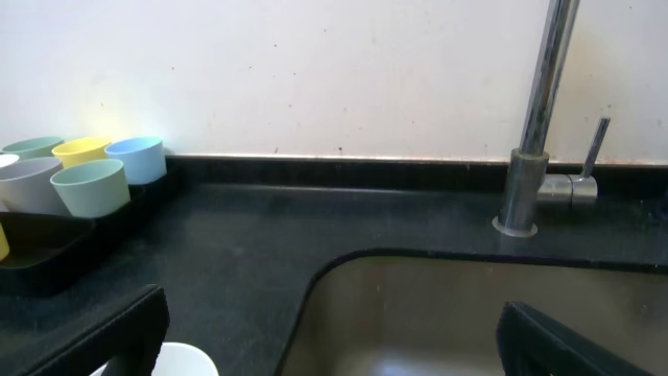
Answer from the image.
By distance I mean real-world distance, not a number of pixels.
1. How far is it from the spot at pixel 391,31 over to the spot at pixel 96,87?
Approximately 18.4 inches.
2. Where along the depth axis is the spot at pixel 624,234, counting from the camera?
It's roughly 15.5 inches from the lens.
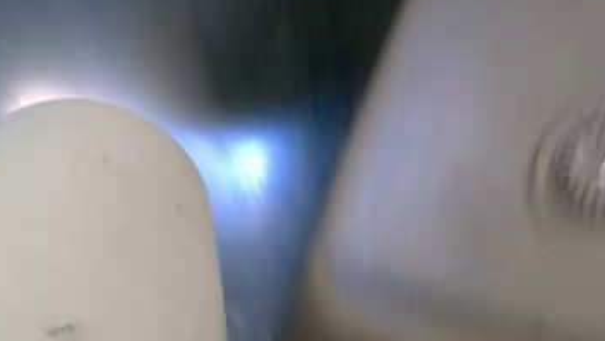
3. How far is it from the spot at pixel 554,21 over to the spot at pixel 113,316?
Approximately 7.5 inches.
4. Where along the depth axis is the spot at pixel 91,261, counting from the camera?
It's roughly 2.9 inches from the lens.
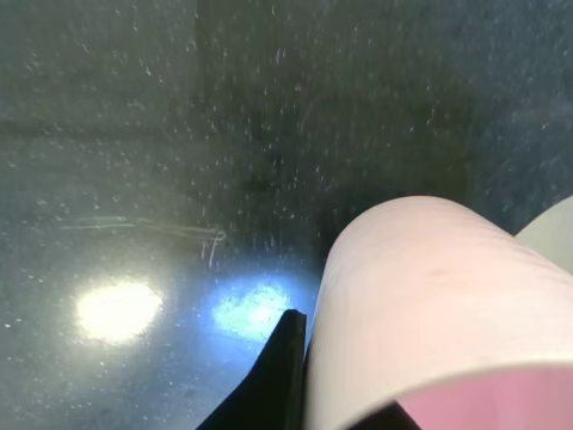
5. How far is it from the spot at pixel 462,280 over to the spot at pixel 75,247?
Approximately 4.8 inches.
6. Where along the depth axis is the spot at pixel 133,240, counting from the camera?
It's roughly 5.3 inches from the lens.
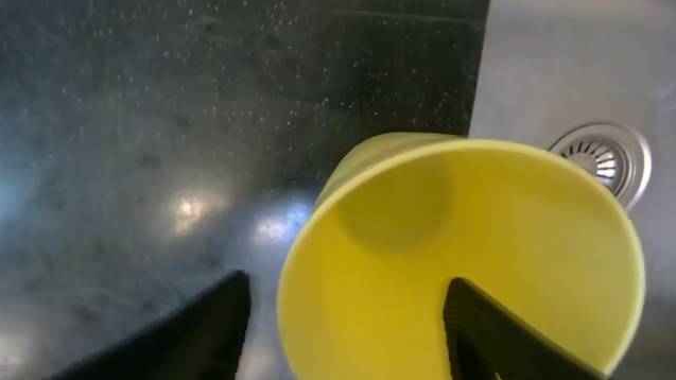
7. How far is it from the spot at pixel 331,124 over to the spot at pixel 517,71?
Approximately 3.1 inches.
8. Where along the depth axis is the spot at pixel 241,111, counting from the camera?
It's roughly 5.5 inches from the lens.
